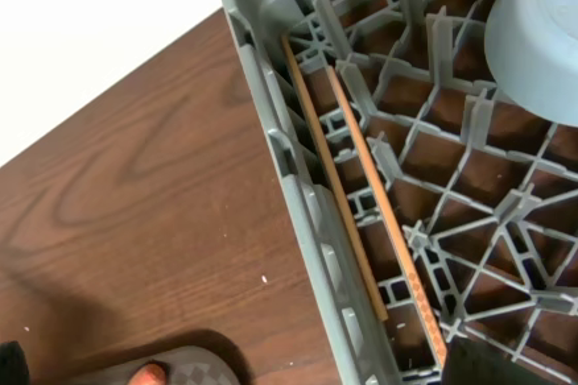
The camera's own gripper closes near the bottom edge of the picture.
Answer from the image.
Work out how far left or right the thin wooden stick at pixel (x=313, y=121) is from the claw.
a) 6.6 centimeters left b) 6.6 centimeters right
b
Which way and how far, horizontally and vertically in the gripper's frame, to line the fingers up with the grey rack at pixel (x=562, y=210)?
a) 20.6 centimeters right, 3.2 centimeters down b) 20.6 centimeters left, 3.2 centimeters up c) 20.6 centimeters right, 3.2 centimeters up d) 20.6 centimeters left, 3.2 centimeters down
a
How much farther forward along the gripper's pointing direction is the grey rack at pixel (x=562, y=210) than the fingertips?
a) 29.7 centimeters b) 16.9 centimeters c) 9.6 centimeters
b
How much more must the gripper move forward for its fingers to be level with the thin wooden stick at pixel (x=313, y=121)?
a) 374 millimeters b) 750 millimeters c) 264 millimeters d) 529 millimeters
c
